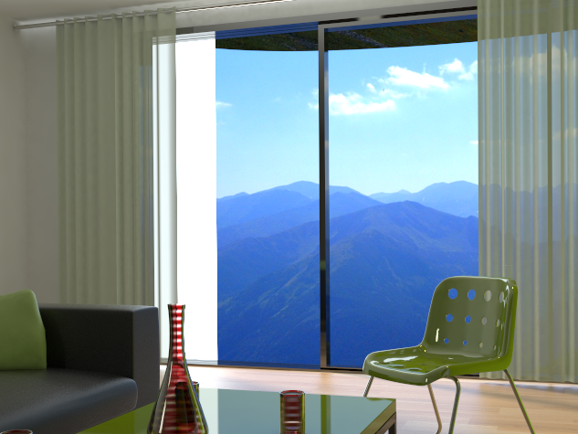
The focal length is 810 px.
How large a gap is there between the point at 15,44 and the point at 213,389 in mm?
4229

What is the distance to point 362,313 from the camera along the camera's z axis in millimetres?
11734

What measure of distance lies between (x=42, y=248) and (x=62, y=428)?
368 centimetres

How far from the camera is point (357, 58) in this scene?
11849 mm

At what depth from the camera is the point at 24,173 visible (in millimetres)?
6387

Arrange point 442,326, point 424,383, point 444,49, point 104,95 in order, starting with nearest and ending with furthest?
1. point 424,383
2. point 442,326
3. point 104,95
4. point 444,49

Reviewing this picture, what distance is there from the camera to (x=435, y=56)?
11.6 meters

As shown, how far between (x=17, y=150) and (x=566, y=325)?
4.22 m

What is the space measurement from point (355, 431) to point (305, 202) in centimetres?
953

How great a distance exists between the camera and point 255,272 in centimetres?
1179

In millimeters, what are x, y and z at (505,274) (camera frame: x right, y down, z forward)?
(1360, 362, 5082)

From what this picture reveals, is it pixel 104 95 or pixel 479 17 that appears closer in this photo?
pixel 479 17

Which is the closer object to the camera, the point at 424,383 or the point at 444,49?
the point at 424,383

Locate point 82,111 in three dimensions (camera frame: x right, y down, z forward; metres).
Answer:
(-1.56, -0.79, 6.14)

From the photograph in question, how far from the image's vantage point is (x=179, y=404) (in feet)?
6.96

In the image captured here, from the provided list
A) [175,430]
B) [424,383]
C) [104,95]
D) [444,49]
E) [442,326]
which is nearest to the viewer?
[175,430]

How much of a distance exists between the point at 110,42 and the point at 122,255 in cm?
158

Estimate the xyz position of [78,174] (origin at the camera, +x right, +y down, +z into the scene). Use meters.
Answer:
(-1.58, -0.32, 6.10)

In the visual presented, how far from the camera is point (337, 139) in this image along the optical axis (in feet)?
38.9

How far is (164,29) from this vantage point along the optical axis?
5.90 metres

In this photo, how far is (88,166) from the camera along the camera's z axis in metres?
6.07

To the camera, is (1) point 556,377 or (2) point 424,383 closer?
(2) point 424,383

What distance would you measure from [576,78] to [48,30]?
393 cm
